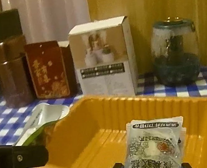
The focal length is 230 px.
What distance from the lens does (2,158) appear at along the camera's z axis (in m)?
0.13

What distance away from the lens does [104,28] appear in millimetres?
529

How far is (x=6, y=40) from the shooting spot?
628mm

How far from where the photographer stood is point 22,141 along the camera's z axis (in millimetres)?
202

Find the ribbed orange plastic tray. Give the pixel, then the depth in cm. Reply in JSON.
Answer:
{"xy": [102, 142], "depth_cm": 43.3}

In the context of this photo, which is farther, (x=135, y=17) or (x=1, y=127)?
(x=135, y=17)

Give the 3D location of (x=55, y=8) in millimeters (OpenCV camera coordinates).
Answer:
(-341, -518, 1542)

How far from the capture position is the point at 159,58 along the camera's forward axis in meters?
0.57

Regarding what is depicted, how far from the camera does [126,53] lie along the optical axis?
1.786 ft

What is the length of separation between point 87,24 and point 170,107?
313mm

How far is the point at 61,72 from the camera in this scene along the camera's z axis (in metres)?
0.63

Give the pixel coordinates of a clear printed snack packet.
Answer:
(154, 155)

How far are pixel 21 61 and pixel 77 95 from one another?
192 mm

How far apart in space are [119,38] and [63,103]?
9.33 inches

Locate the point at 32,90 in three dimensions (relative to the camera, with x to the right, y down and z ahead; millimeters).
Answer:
(-213, 14, 679)

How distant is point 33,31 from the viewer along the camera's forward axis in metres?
1.61

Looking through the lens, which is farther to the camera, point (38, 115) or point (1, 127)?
point (1, 127)

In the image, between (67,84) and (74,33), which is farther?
(67,84)

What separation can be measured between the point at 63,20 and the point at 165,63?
1172mm
